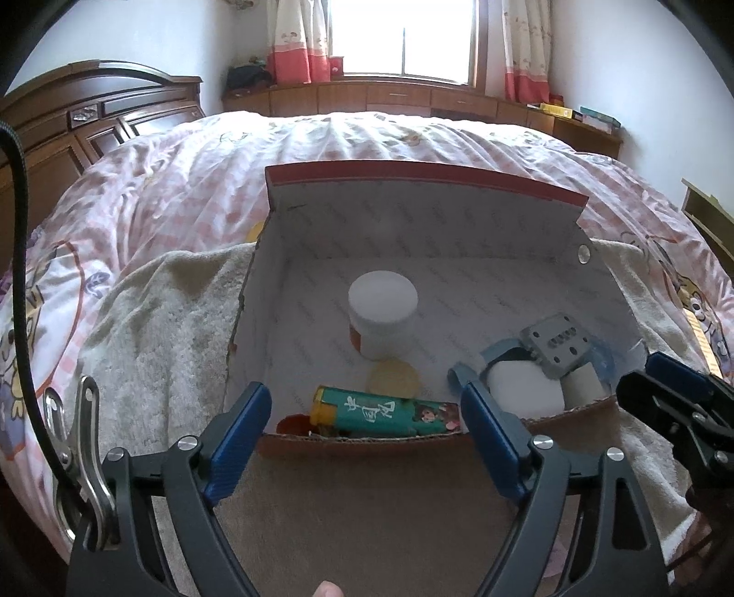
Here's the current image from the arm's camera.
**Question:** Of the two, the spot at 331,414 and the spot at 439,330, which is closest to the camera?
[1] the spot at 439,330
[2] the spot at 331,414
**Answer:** 2

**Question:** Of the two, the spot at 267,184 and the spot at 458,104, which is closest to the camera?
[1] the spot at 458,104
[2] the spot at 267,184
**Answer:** 2

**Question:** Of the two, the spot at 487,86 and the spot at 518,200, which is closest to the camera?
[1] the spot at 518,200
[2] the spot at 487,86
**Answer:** 1

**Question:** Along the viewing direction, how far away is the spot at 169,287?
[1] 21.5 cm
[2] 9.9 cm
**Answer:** 1

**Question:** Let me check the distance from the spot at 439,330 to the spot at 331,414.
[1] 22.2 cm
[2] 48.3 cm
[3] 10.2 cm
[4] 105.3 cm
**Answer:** 3

